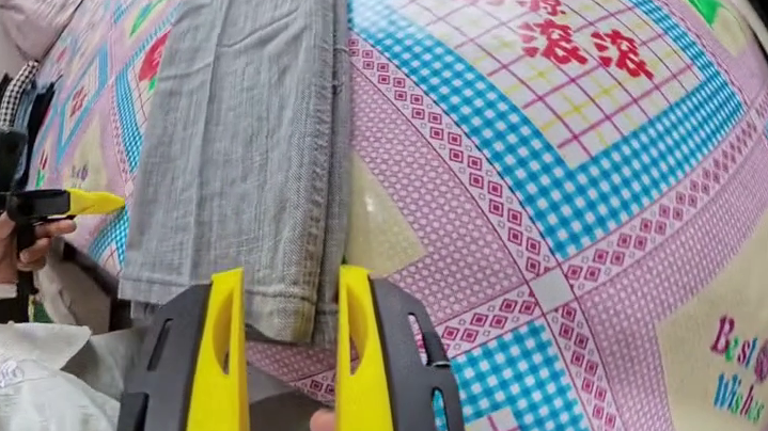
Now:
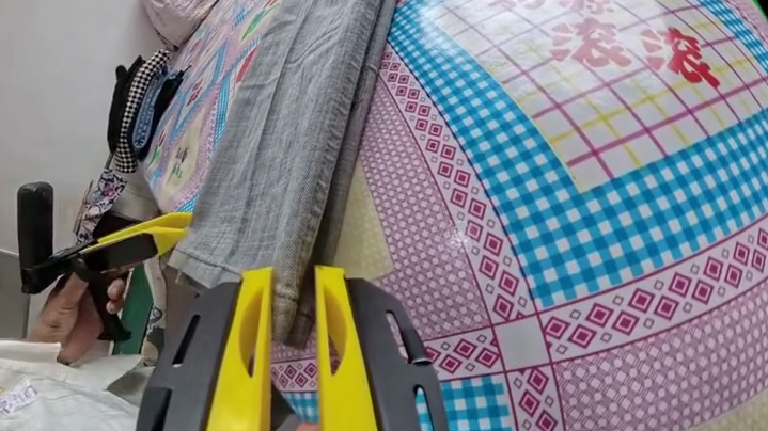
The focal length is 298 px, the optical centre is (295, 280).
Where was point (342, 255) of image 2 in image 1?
[360, 249]
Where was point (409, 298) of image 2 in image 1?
[448, 275]
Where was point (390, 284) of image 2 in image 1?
[426, 267]
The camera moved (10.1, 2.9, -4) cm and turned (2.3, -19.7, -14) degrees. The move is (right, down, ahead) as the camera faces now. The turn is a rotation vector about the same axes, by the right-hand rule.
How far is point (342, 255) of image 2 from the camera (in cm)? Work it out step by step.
In image 1: (360, 249)
Lens distortion: small
Without the rotation = (360, 249) rotated by (-2.3, 19.7, 14) degrees = (485, 290)
Parallax in x = 485 − 342 = 143 px
Pixels from centre = 485 − 295 = 190 px
Depth = (focal length × move right − pixels from centre × move ahead) ÷ parallax = (298 × 10.1 − 190 × (-4)) ÷ 143 = (3009.8 − (-760)) ÷ 143 = 3769.8 ÷ 143 = 26.4 cm
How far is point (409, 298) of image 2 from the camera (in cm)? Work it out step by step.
In image 1: (448, 275)
Lens distortion: too large to triangulate
Depth ≈ 20.2 cm
